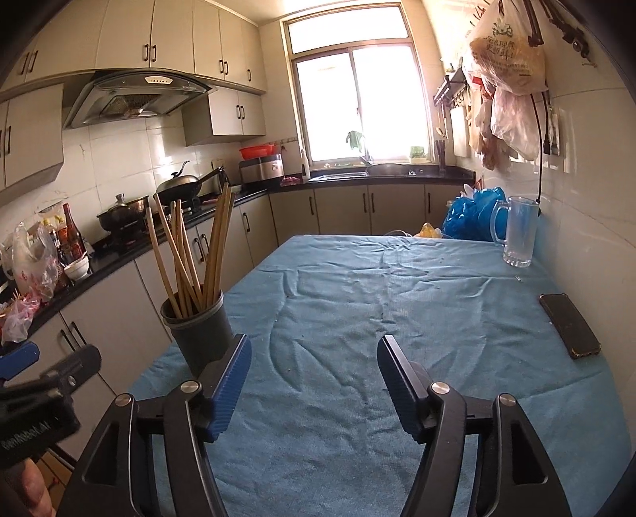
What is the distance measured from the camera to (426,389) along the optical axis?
0.07 m

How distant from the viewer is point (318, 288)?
17.87 inches

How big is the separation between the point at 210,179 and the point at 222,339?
6.192 feet

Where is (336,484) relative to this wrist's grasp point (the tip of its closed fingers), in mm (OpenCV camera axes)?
(18, 142, 21)

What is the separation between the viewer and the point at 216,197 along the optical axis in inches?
67.82

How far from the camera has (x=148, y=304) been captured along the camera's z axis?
0.86 metres

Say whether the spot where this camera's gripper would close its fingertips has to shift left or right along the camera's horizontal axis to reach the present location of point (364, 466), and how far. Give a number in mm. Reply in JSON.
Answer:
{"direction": "right", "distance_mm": 44}

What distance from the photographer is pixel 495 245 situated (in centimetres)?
52.6

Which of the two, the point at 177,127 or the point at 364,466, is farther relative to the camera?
the point at 177,127

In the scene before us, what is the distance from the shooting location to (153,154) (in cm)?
125.9

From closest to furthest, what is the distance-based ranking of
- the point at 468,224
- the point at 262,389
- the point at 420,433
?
1. the point at 420,433
2. the point at 262,389
3. the point at 468,224

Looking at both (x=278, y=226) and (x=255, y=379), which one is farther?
(x=278, y=226)

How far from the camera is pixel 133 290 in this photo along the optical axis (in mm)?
783

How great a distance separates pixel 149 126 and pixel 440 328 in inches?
74.83

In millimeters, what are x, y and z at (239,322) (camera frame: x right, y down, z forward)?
(-122, 79, 383)

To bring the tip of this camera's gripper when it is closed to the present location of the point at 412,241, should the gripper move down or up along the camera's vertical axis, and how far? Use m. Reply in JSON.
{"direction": "up", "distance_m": 0.124}

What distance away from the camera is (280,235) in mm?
1869

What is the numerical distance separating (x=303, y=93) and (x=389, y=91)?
2.599 feet

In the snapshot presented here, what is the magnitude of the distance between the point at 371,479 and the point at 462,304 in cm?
30.5

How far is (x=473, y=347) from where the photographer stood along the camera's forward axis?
0.870 ft

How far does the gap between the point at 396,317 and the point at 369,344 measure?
7.2 centimetres

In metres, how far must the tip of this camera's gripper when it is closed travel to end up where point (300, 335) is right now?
0.22

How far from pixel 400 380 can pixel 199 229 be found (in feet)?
4.07

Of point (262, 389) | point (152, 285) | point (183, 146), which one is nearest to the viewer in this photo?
point (262, 389)

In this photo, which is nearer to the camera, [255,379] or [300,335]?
[255,379]

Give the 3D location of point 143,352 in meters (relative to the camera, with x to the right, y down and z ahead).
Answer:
(-0.727, 0.333, 0.817)

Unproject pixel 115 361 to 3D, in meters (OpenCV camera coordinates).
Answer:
(-0.777, 0.338, 0.673)
